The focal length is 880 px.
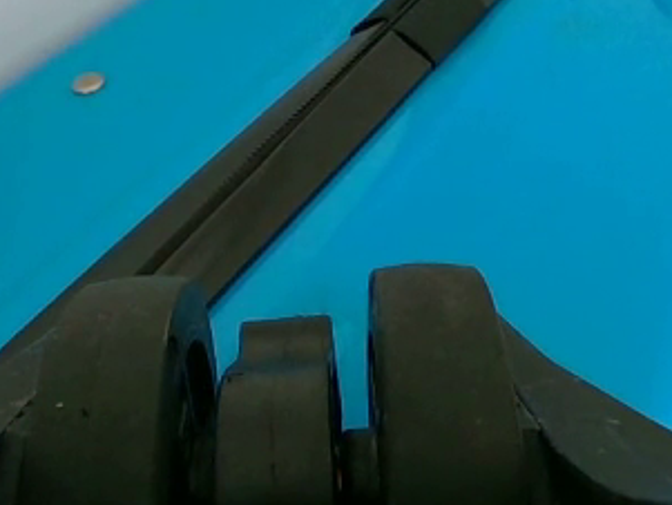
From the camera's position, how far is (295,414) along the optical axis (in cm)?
9.2

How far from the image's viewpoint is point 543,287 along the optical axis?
0.225 m

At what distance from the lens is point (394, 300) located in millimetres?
95

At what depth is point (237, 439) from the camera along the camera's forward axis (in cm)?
8.4

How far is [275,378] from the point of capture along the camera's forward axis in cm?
9.9

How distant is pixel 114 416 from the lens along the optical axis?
84 mm

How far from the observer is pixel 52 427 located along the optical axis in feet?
0.272
